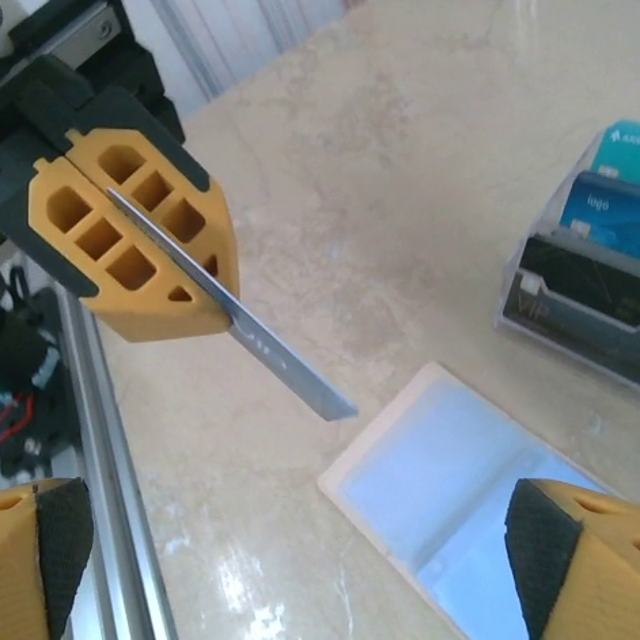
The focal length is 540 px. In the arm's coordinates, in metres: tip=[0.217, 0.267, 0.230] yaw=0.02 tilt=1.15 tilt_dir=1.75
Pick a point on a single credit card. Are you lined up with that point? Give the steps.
Single credit card: at (271, 352)
Where the gripper would land if it went straight down: below the image
Error right in the image ~ -0.020 m
Error up in the image ~ 0.055 m
Image right, in the arm's axes = (cos(yaw), sin(yaw)) = (cos(0.02), sin(0.02)) = (1.000, 0.020)
Image up, in the arm's axes = (-sin(yaw), cos(yaw)) = (-0.020, 1.000)
Move = error right * image right + error up * image up = -0.020 * (1.000, 0.020) + 0.055 * (-0.020, 1.000) = (-0.021, 0.055) m
Target = tip + move = (0.217, 0.267) + (-0.021, 0.055) = (0.196, 0.322) m
Length of the move = sqrt((-0.021)**2 + 0.055**2) = 0.059 m
Lined up (within 0.02 m)? 0.059 >= 0.02, so no
